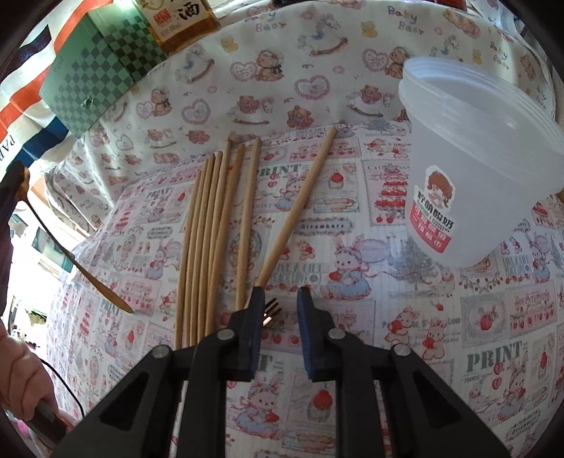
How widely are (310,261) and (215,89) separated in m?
0.199

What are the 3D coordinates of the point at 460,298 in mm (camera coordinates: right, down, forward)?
(112, 37, 94)

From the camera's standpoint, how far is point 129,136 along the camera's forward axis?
0.728 ft

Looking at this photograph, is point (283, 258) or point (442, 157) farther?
point (283, 258)

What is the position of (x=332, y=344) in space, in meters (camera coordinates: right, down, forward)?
(0.020, 0.040, 0.072)

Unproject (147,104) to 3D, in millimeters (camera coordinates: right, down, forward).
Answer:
(-160, -160, 186)

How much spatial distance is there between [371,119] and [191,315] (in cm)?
26.0

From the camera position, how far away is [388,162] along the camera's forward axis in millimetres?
166

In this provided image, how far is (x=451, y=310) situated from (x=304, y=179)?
6.09 inches

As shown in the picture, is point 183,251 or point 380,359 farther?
point 183,251

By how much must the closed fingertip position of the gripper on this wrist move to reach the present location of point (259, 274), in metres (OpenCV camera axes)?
(-0.016, -0.011, 0.020)

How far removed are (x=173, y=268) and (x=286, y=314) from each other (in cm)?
11.3

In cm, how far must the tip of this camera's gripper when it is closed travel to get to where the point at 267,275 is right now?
1.9

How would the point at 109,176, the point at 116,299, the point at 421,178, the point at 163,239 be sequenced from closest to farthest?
the point at 421,178
the point at 116,299
the point at 163,239
the point at 109,176

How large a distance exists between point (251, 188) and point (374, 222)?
4.41 inches

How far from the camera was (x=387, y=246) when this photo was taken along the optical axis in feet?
0.427

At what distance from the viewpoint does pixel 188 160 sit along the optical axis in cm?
27.7

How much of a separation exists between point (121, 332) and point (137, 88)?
0.272 metres

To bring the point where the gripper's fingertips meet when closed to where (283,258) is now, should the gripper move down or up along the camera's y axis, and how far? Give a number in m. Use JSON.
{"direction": "up", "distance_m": 0.022}

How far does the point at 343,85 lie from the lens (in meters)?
0.170

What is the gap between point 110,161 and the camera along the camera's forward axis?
0.861ft

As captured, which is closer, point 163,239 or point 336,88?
point 336,88

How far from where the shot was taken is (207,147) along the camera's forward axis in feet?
0.846

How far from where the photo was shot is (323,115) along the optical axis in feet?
0.684

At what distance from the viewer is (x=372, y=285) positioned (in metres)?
0.120

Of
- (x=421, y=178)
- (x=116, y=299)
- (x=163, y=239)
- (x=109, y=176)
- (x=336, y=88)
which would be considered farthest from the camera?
(x=109, y=176)

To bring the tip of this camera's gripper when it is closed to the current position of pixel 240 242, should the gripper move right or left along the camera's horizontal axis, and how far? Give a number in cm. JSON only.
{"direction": "left", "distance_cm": 3.2}
